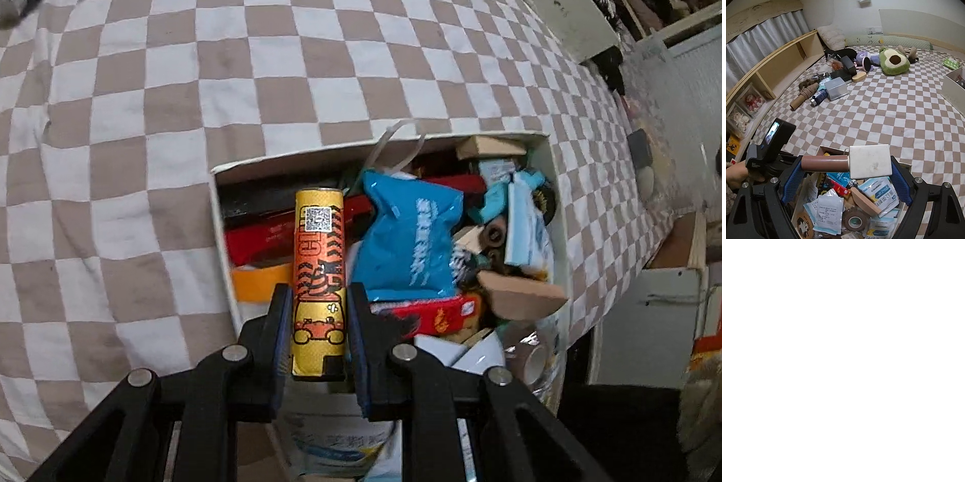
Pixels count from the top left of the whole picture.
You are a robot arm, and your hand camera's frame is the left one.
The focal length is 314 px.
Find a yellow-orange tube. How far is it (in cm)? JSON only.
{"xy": [320, 241], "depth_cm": 12.3}
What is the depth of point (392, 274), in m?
0.152
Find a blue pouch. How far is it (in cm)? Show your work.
Pixel: (409, 241)
Edge pixels: (401, 300), (415, 178)
Size in pixels = √((415 − 401)² + (300 − 178)²) = 123 px
Physical size ≈ 6.5 cm
Distance = focal length × physical size ÷ size in pixels = 314 × 6.5 ÷ 123 = 16.6 cm
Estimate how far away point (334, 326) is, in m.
0.106
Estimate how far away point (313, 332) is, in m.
0.105
